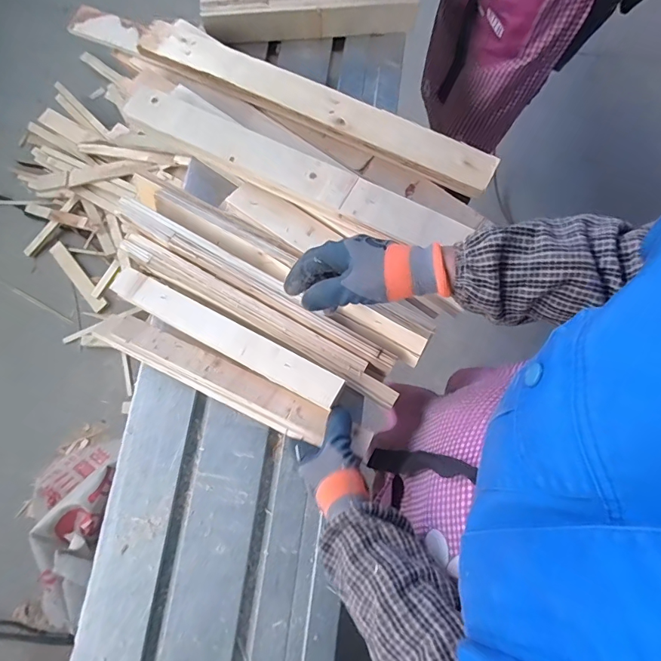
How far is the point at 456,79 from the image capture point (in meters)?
0.885

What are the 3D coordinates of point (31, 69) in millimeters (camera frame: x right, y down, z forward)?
(-1165, -1018, 1678)

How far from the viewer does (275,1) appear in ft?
2.240

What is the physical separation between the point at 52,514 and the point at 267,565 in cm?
71.3

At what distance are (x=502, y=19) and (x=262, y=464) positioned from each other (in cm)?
81.0

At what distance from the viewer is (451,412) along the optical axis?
491 mm

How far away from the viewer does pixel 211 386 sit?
1.724ft

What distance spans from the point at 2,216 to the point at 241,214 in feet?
4.592

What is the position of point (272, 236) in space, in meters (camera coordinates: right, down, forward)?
(-0.078, -0.126, 0.579)

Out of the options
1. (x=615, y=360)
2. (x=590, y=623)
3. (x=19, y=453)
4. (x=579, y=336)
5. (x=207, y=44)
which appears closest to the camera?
(x=590, y=623)

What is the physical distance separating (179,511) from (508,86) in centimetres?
92.3

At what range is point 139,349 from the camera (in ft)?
1.802

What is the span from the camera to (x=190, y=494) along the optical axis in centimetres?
57.1

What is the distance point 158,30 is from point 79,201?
3.157 feet

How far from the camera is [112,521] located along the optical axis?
55.0cm

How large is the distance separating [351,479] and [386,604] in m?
0.118

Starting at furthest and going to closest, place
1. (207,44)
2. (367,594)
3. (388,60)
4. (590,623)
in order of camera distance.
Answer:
(388,60)
(207,44)
(367,594)
(590,623)

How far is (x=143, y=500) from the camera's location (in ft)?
1.832

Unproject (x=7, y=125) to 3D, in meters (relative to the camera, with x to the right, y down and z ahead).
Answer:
(-1.193, -0.758, 1.594)

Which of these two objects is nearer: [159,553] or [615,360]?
[615,360]

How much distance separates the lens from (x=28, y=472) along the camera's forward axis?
1.339m

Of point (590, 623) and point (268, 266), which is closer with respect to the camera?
point (590, 623)

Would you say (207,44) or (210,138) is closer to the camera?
(210,138)
